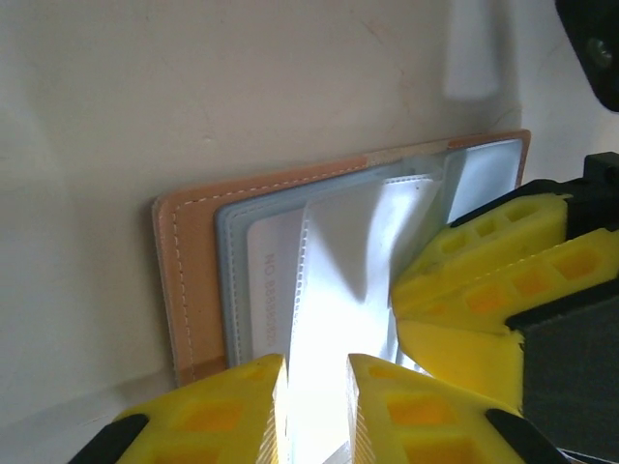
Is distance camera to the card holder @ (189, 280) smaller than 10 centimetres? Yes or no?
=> Yes
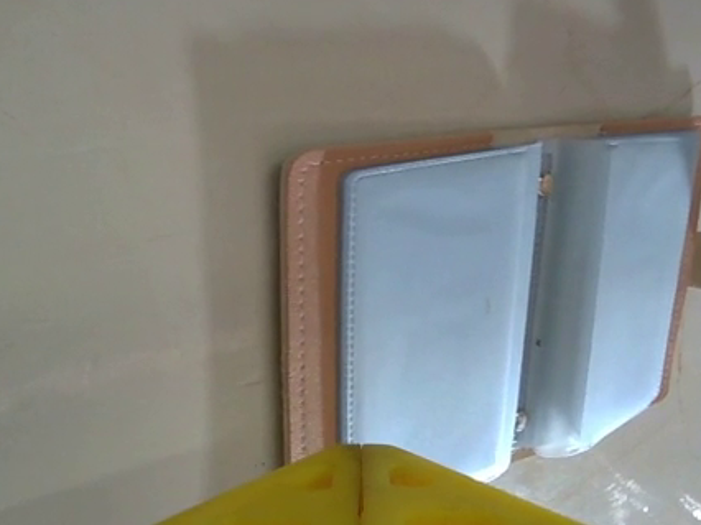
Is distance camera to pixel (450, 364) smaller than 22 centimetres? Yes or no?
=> Yes
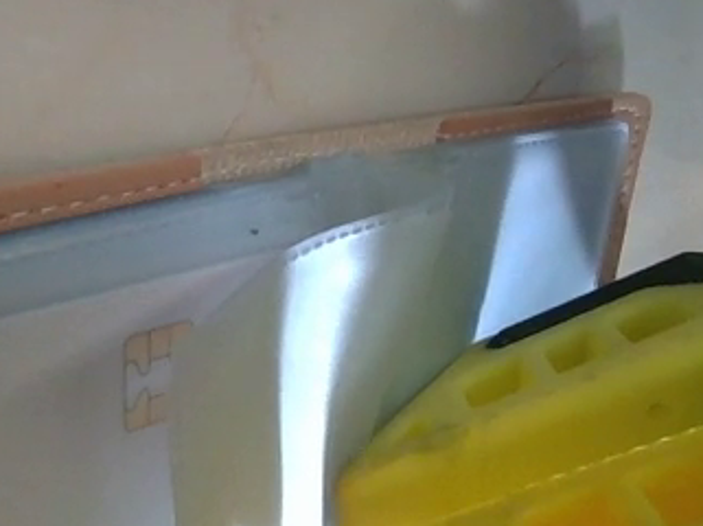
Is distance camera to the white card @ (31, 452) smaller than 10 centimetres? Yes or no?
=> Yes
